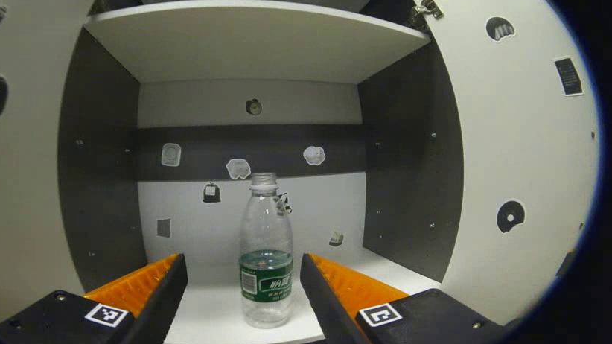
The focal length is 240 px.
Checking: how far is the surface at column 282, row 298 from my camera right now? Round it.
about 24 cm
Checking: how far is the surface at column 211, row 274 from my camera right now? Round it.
about 40 cm
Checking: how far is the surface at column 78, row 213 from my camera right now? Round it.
about 16 cm
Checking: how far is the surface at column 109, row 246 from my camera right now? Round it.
about 23 cm
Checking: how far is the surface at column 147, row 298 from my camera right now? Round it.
about 8 cm
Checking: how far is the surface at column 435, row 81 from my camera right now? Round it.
about 31 cm
